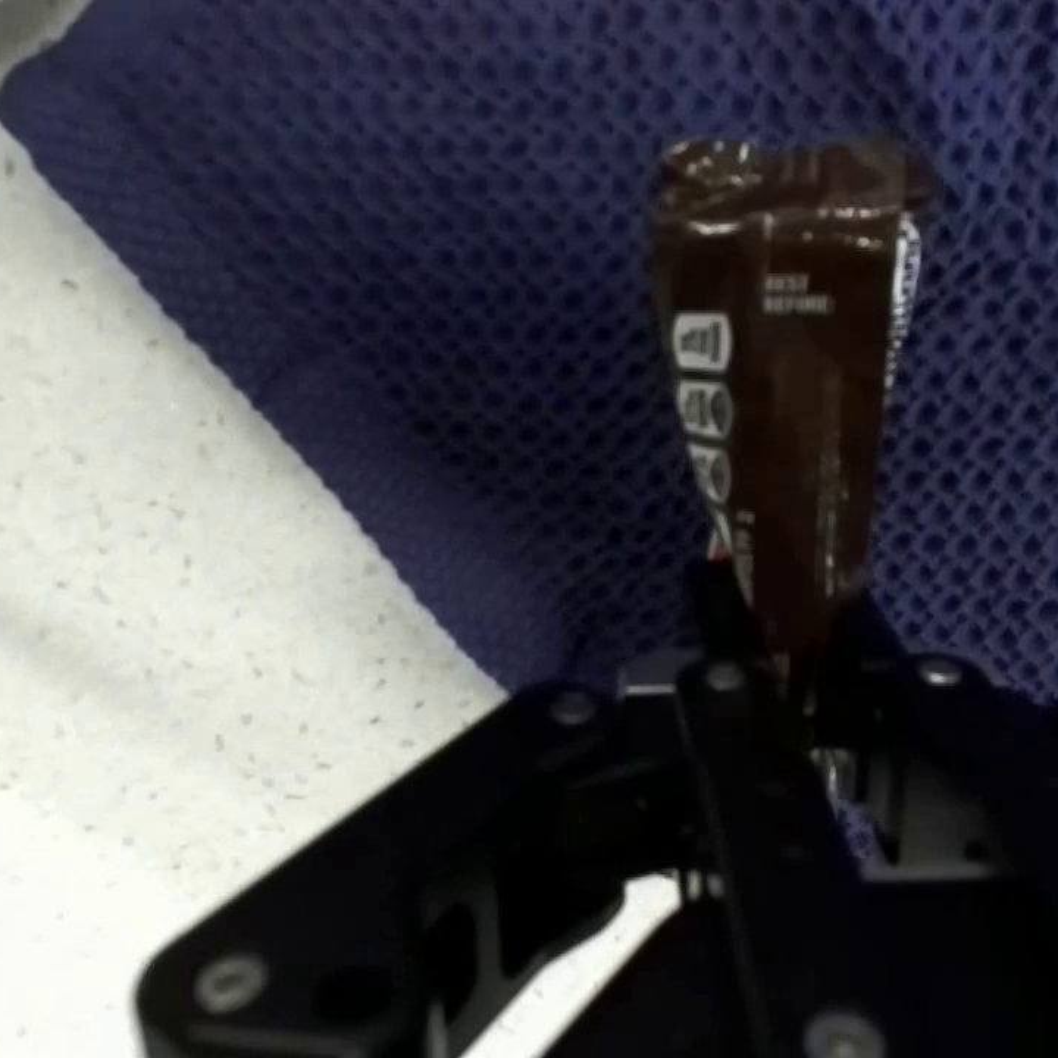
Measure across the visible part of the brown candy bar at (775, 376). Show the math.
True span ~ 6.1 cm
Endpoints: (759, 625), (791, 147)
Span in the image = sqrt((791 - 759)**2 + (625 - 147)**2) = 479 px
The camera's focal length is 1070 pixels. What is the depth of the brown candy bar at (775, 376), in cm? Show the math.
Distance from the camera = focal length * true span / span in the image = 1070 * 6.1 / 479 = 13.6 cm
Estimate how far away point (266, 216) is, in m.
0.171
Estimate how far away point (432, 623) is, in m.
0.205
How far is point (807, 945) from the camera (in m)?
0.078
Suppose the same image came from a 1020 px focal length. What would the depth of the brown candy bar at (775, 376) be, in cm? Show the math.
Distance from the camera = focal length * true span / span in the image = 1020 * 6.1 / 479 = 13.0 cm
